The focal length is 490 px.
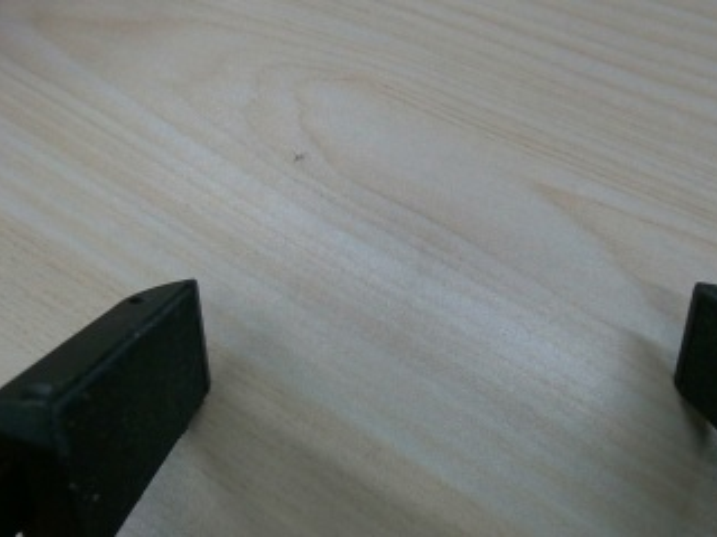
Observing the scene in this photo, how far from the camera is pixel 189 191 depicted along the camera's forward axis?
12.3 centimetres

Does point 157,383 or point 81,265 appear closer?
point 157,383

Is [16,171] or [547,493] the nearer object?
[547,493]

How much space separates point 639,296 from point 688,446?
31 mm

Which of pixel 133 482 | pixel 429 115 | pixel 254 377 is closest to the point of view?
pixel 133 482

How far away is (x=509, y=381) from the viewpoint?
0.096 m

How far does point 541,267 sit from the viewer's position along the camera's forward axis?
0.349ft

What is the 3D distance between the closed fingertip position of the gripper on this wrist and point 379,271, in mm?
14

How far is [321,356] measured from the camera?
4.00 inches

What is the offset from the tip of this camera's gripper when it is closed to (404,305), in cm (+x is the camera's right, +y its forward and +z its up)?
(-0.8, -0.6, -0.2)

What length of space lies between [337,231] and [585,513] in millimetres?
76

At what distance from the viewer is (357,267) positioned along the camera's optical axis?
0.362 feet

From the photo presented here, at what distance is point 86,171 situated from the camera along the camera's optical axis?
0.129m

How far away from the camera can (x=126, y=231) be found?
0.119m

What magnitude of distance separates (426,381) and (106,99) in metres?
0.116

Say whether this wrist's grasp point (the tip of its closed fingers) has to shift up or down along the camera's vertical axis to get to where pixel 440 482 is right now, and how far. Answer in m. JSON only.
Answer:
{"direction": "down", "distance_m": 0.033}

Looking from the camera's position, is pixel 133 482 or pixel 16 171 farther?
pixel 16 171

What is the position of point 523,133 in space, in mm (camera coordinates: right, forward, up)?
(43, 124, 35)

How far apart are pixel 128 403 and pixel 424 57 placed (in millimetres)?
117

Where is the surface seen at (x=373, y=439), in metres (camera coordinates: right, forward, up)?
(0.003, 0.093, -0.033)

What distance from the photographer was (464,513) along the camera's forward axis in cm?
8.6

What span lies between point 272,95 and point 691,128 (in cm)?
11.2

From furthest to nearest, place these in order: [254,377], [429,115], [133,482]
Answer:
[429,115] → [254,377] → [133,482]

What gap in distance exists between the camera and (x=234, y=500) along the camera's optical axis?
3.59 inches

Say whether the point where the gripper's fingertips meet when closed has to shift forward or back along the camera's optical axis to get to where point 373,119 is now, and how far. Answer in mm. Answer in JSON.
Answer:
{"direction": "forward", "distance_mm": 18}

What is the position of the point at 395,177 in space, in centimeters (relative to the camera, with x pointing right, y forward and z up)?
(0.9, 12.0, 2.2)

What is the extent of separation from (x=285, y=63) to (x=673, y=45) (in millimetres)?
113
